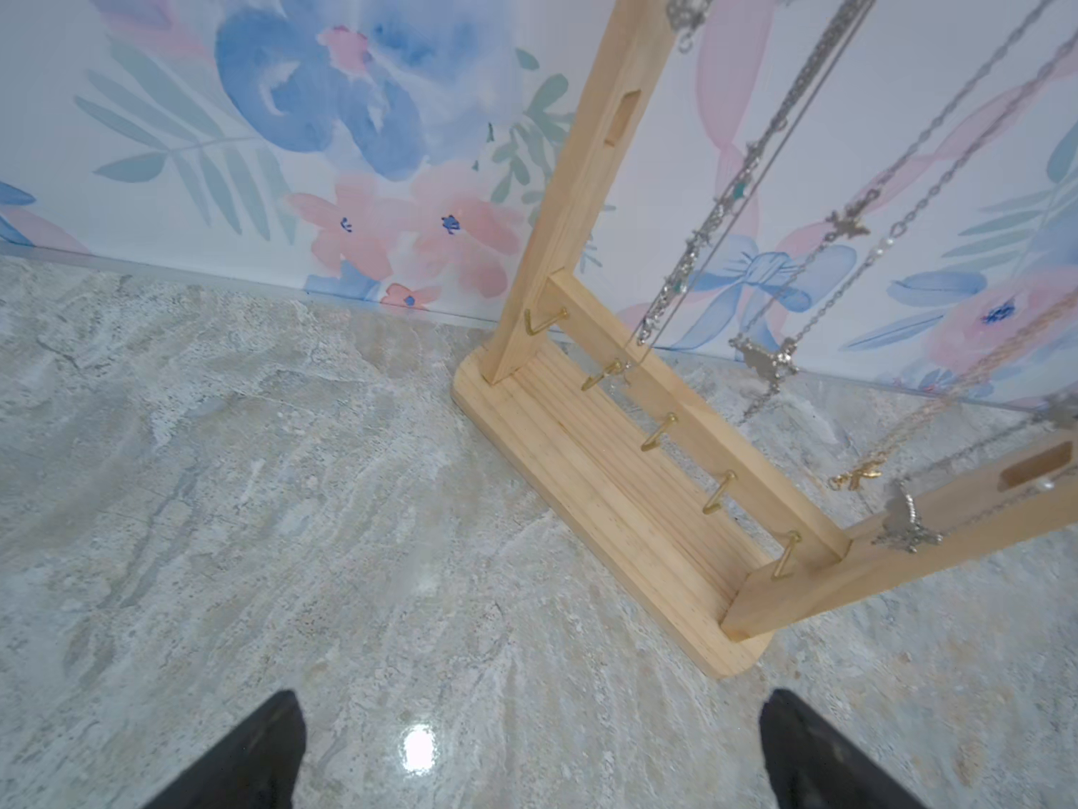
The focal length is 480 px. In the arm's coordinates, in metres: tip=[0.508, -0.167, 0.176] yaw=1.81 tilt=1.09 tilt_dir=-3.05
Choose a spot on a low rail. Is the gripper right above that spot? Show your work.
Low rail: pixel (691, 404)
Going straight down, the gripper lands at: (442, 752)
Gap right in the image ≈ 0.100 m
Gap up in the image ≈ 0.138 m
Image right, in the arm's axes = (cos(yaw), sin(yaw)) = (cos(1.81), sin(1.81)) = (-0.237, 0.972)
Image up, in the arm's axes = (-sin(yaw), cos(yaw)) = (-0.972, -0.237)
Move = gap right · image right + gap up · image up = 0.100 · (-0.237, 0.972) + 0.138 · (-0.972, -0.237) = (-0.158, 0.064) m
Goal = tip + move = (0.508, -0.167) + (-0.158, 0.064) = (0.350, -0.103) m
Distance to move = √((-0.158)² + 0.064²) = 0.170 m
Lined up (within 0.02 m)? 0.170 ≥ 0.02, so no
